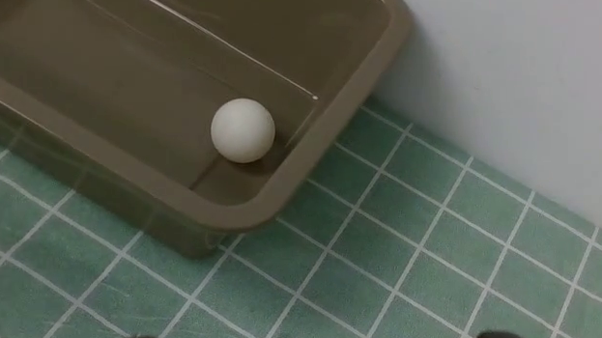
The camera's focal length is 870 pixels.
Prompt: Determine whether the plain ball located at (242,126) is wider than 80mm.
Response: no

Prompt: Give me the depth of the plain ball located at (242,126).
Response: 21.0in

